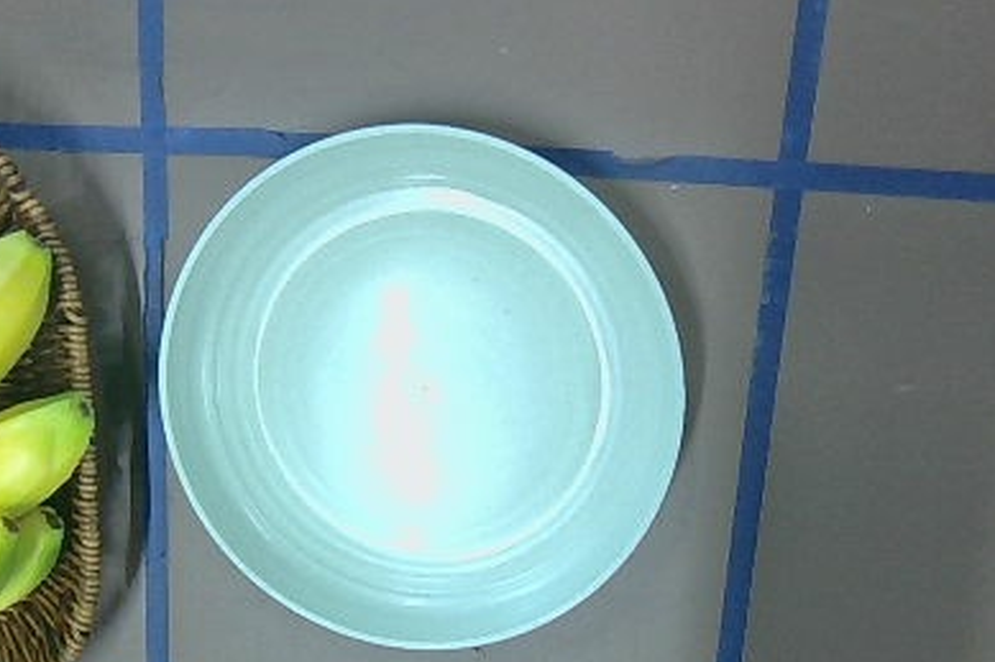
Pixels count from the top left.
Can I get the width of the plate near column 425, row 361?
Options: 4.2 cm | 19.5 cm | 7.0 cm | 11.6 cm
19.5 cm
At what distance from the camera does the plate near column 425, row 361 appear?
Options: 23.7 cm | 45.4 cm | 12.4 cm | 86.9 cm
45.4 cm
